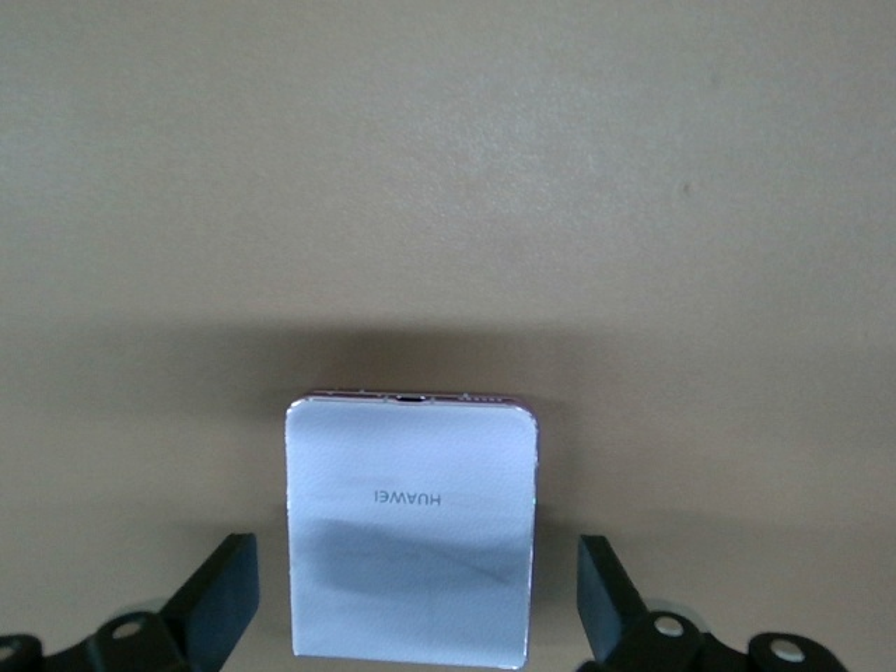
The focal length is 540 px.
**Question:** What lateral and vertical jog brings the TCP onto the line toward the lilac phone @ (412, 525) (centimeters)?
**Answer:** Aiming the tool tip at the lilac phone @ (412, 525) without moving forward requires 0.1cm left and 0.9cm up.

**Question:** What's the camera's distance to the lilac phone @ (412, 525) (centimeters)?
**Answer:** The distance from the camera to the lilac phone @ (412, 525) is 15.9cm.

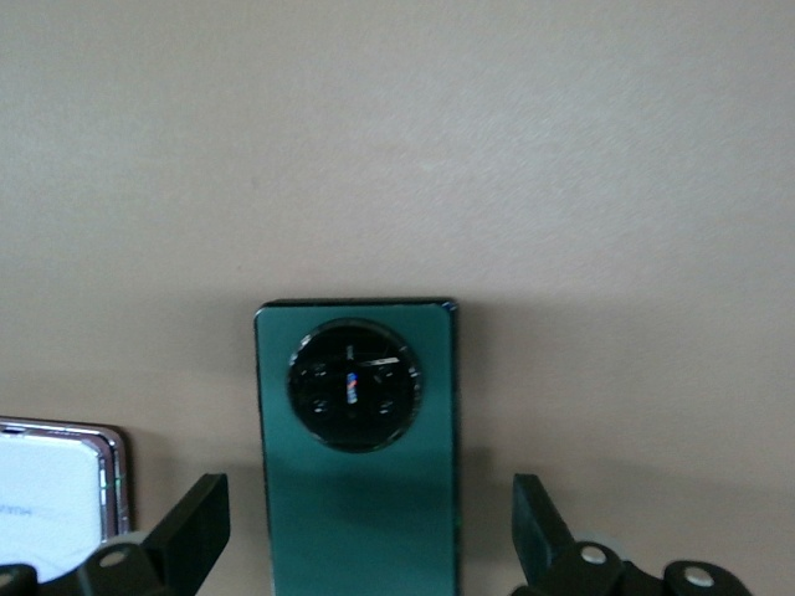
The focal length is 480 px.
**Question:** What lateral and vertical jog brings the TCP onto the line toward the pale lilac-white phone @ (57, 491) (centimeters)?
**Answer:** Aiming the tool tip at the pale lilac-white phone @ (57, 491) without moving forward requires 11.6cm left and 0.8cm down.

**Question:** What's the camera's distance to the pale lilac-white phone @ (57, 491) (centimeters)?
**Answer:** The distance from the camera to the pale lilac-white phone @ (57, 491) is 17.6cm.

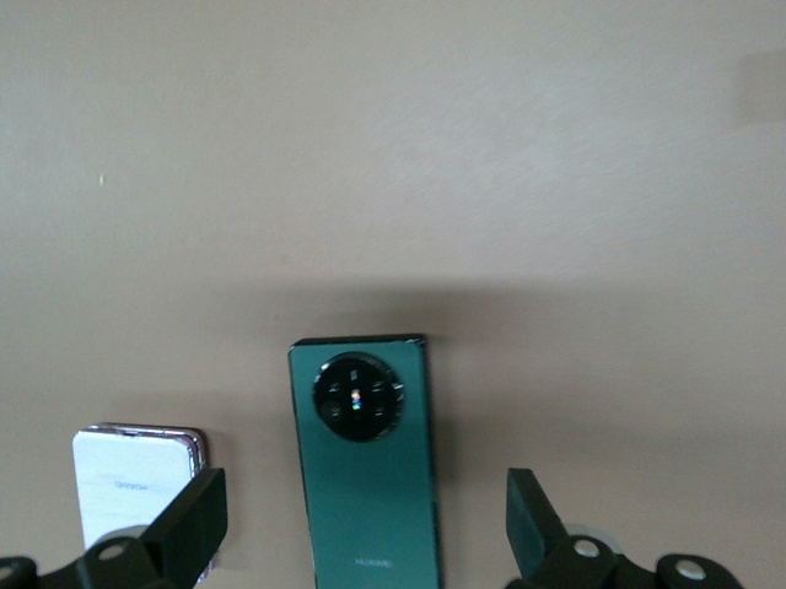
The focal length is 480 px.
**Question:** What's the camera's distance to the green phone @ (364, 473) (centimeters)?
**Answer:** The distance from the camera to the green phone @ (364, 473) is 24.9cm.

